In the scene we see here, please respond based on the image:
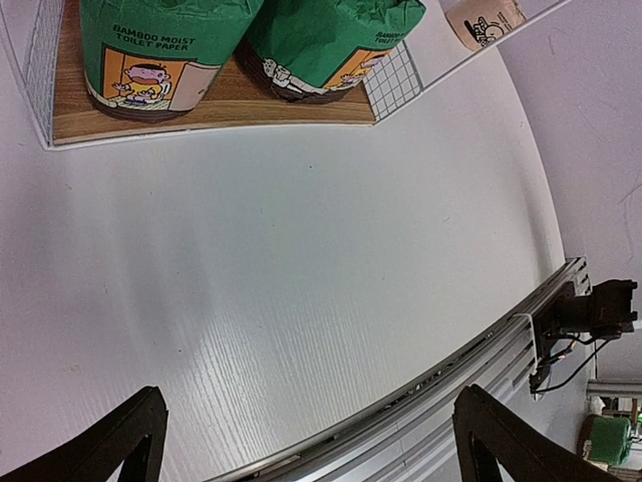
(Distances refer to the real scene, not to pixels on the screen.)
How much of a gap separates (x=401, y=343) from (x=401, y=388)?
4.5 centimetres

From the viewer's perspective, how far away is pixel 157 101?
0.19 m

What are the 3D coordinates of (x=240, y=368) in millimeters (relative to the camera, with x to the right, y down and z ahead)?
(-52, 97, 235)

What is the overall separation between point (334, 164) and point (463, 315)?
9.07 inches

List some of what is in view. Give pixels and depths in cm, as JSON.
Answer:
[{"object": "green rolls", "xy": [161, 50], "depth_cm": 14.6}]

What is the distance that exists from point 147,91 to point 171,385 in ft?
0.64

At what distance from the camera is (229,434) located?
0.22m

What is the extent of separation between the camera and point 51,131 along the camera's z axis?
0.18 metres

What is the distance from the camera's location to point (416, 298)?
330 mm

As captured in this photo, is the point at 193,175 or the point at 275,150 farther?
the point at 275,150

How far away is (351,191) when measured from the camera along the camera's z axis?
0.31m

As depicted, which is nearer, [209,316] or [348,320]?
[209,316]

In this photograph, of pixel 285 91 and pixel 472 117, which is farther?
pixel 472 117

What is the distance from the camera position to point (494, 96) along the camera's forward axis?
51.3cm

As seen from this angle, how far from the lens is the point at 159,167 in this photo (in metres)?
0.23

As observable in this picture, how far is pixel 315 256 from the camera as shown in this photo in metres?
0.28

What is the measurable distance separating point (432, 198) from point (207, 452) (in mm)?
334

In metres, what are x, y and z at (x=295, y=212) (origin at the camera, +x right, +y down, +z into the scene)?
(-0.013, -0.019, 0.279)
